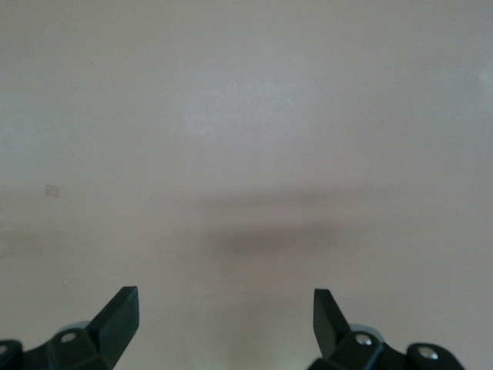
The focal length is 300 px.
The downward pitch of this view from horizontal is 81 degrees.
